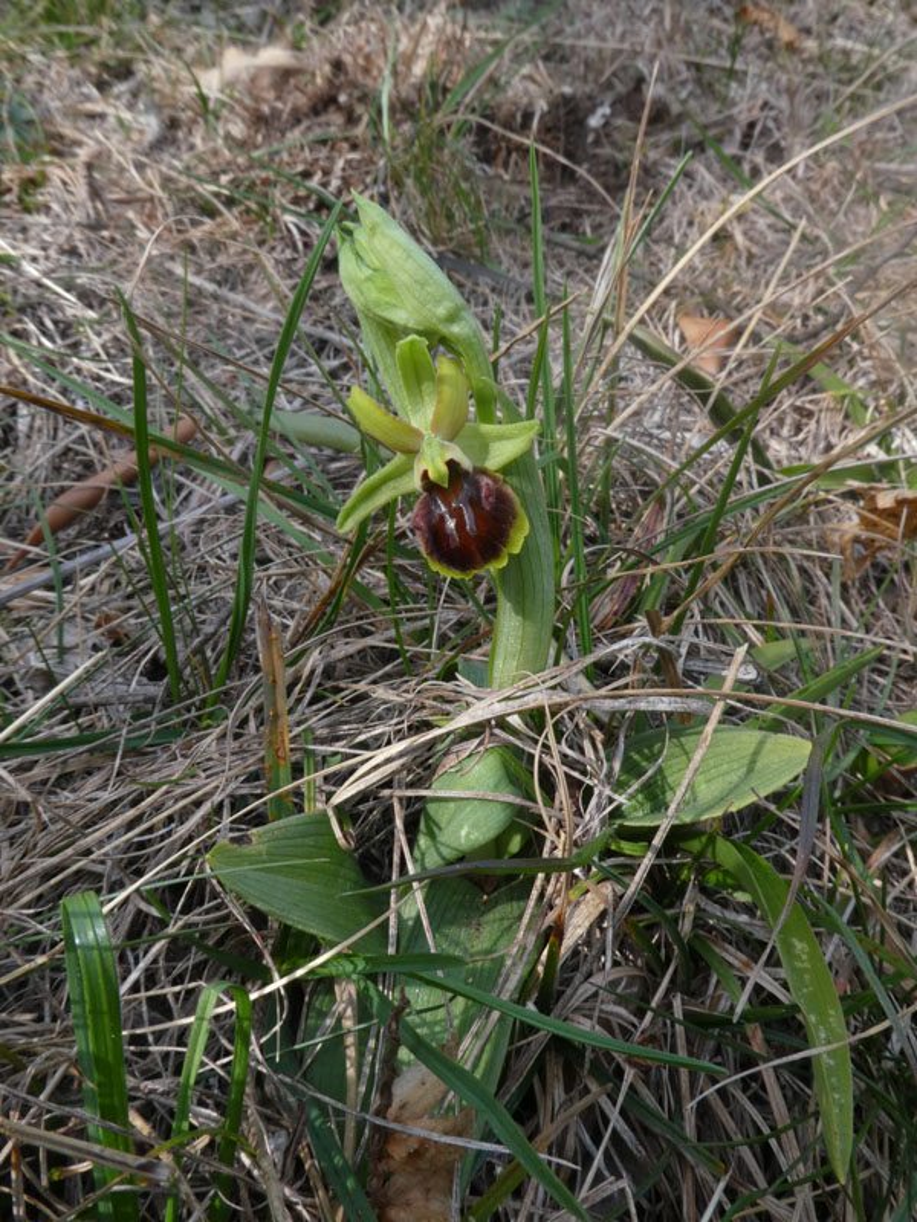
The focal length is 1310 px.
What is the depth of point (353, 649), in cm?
17.8
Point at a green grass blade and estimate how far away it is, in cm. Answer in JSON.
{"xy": [262, 446], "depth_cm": 16.4}
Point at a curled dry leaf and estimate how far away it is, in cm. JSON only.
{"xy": [251, 67], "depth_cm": 29.2}
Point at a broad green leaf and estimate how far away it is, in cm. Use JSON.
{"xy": [803, 989], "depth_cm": 13.5}
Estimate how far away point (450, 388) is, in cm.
14.7
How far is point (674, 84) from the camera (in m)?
0.301
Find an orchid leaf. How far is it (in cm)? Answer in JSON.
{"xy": [716, 776], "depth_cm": 14.9}
